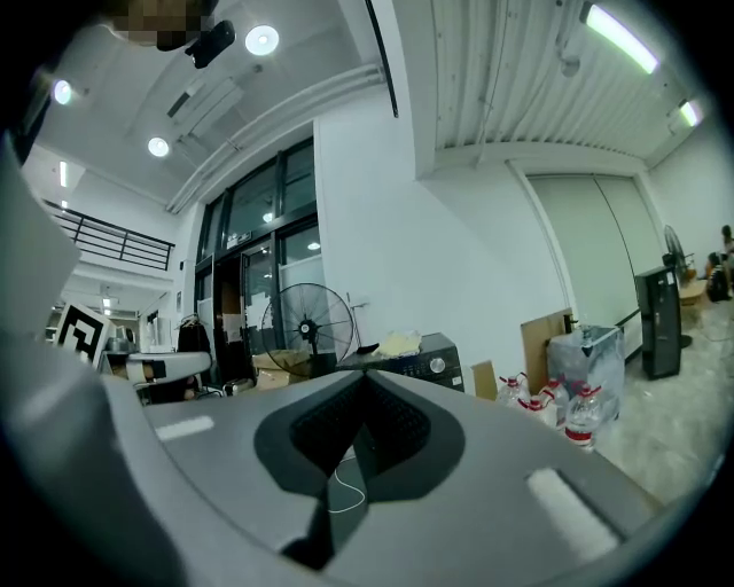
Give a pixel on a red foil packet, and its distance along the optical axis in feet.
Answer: Not in this picture.
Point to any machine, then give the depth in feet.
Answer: (428, 360), 2.3 feet
